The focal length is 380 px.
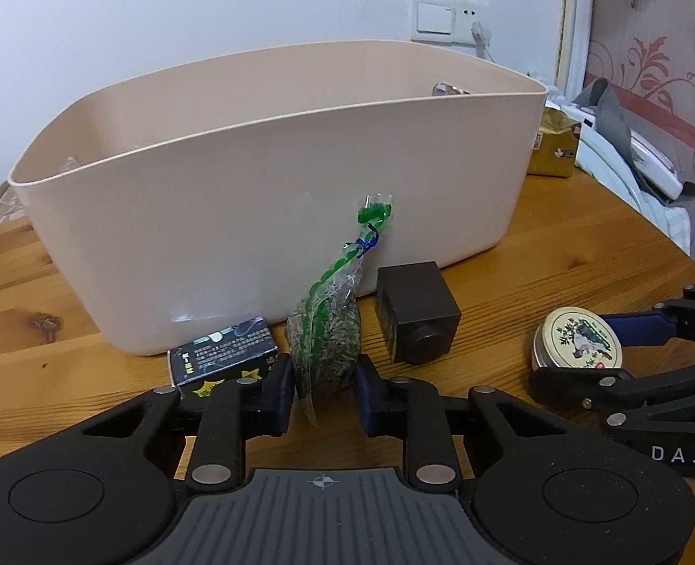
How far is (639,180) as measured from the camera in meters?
0.443

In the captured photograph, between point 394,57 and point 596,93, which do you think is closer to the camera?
point 394,57

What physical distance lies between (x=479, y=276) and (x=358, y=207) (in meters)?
0.115

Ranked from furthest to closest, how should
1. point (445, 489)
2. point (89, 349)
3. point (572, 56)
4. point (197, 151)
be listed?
point (572, 56)
point (89, 349)
point (197, 151)
point (445, 489)

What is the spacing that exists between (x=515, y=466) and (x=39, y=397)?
0.236 m

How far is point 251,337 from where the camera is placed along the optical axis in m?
0.174

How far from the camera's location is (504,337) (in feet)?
0.668

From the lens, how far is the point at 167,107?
263mm

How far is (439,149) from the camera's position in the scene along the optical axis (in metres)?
0.162

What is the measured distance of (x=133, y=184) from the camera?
0.114 meters

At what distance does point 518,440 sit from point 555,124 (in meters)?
0.363

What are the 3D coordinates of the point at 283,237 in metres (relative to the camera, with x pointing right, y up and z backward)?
(-0.027, 0.019, -0.159)

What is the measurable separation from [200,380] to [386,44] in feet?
1.038

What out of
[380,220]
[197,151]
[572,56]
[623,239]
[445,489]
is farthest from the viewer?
[572,56]

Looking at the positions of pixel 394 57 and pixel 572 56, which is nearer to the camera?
pixel 394 57

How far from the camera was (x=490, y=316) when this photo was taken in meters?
0.215

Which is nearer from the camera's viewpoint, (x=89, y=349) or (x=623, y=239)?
(x=89, y=349)

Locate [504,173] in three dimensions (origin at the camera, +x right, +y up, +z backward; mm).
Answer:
(90, 61, -198)

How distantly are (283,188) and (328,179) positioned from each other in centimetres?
1.9

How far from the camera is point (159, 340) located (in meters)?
0.175

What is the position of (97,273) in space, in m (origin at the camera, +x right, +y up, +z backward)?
(-0.103, 0.003, -0.133)

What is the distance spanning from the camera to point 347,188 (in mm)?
155

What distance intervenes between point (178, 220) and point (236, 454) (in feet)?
0.313
